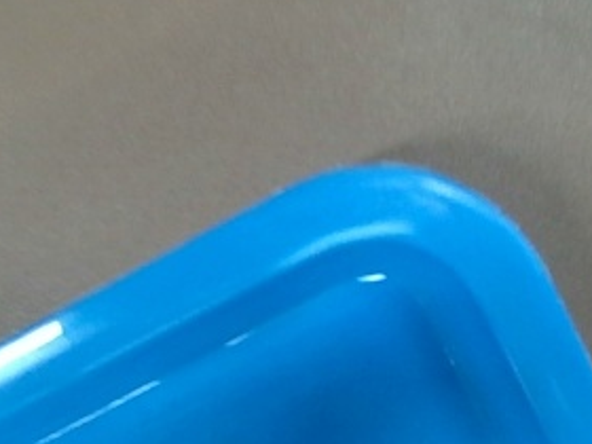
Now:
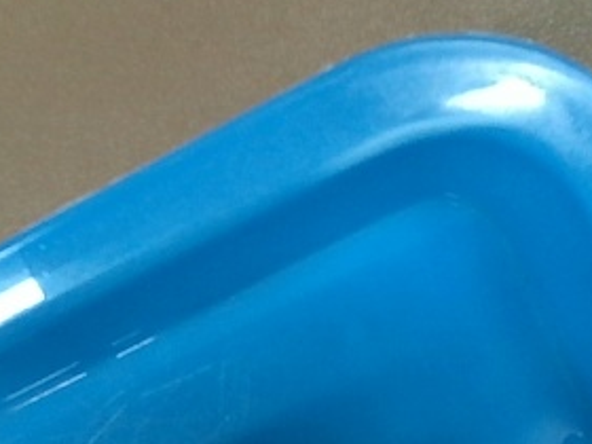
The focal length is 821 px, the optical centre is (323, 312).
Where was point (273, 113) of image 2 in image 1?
[237, 226]
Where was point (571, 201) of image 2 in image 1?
[463, 287]
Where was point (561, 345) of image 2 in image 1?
[472, 385]
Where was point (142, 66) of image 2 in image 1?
[138, 170]
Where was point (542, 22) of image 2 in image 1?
[452, 132]
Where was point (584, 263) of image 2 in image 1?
[477, 329]
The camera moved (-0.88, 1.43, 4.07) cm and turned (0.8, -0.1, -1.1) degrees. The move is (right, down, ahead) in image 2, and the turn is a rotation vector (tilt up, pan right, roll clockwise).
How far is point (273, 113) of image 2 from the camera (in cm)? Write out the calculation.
Same point in image 1: (237, 226)
Lens distortion: small
Corrected for the turn = (237, 226) rotated by (-0.8, 0.1, 1.1) degrees = (240, 236)
Disparity in y = 236 − 113 = 123 px
Pixels from centre = 236 − 312 = -76 px
Depth = (focal length × move down − pixels from centre × move ahead) / disparity = (821 × 1.43 − (-76) × 4.07) / 123 = (1174.03 − (-309.32)) / 123 = 1483.35 / 123 = 12.1 cm
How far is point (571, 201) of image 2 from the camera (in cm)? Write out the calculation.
Same point in image 1: (463, 287)
Lens distortion: small
Corrected for the turn = (463, 287) rotated by (-0.8, 0.1, 1.1) degrees = (465, 301)
Disparity in x = 465 − 571 = -106 px
Pixels from centre = 465 − 323 = 142 px
Depth = (focal length × move right − pixels from centre × move ahead) / disparity = (821 × (-0.88) − 142 × 4.07) / (-106) = (-722.48 − 577.94) / (-106) = -1300.42 / (-106) = 12.3 cm
